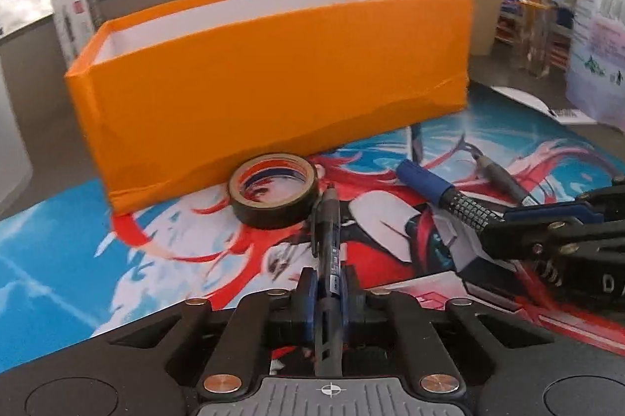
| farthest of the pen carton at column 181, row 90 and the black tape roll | the black tape roll |
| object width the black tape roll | 53 millimetres |
